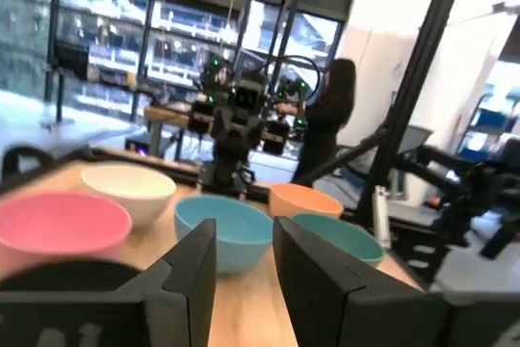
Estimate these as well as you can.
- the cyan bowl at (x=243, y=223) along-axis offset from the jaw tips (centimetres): 34.1
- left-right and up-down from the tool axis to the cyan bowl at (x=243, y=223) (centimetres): 3.3 to the right; 18.1 down
